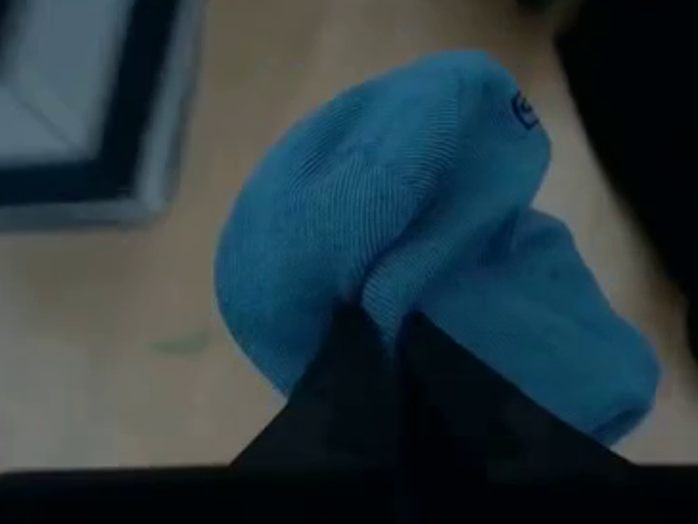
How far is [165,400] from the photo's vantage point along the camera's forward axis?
1.011ft

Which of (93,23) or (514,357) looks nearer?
(514,357)

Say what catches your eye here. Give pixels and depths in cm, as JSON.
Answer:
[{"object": "blue sock", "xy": [430, 248], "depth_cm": 11.2}]

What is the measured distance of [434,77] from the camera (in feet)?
0.384

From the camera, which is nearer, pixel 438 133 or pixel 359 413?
pixel 359 413

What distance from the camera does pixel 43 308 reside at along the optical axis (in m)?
0.336

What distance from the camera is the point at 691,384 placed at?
0.275 m

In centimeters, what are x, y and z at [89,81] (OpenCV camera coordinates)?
(-11.2, -7.8, 26.3)

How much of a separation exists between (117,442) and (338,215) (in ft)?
0.806

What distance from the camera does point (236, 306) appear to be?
11.7 centimetres

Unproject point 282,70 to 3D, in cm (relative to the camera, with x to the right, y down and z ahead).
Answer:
(-4.0, -11.5, 36.8)

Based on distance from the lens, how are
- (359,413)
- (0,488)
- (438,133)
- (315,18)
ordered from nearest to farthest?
(0,488) < (359,413) < (438,133) < (315,18)

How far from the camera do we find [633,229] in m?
0.302

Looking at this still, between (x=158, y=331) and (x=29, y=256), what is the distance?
3.75 inches

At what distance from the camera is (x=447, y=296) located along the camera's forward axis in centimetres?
11.7

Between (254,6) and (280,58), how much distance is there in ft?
0.155

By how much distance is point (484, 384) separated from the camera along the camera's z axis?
7.8 centimetres
